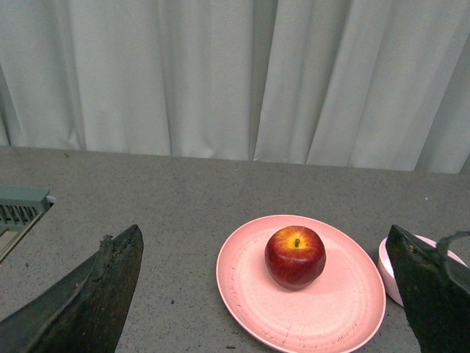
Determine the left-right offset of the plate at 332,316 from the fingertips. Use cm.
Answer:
For the plate at 332,316: 11.5 cm to the right.
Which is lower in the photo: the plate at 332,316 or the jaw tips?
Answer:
In the photo, the plate at 332,316 appears lower than the jaw tips.
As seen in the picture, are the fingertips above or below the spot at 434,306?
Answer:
The fingertips appear above the spot at 434,306 in the picture.
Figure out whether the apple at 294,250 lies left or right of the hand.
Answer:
Should be right.
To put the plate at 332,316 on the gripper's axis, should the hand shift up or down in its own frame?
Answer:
To aim directly at the plate at 332,316, the end effector must shift, in its own frame, down.
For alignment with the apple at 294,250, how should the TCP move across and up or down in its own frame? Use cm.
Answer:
To line the gripper up with the apple at 294,250 in its own frame, it should move 6.7 cm to the right and 19.7 cm down.
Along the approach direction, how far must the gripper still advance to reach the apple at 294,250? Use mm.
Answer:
Approx. 201 mm.
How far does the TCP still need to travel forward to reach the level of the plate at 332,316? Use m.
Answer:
Something like 0.157 m.
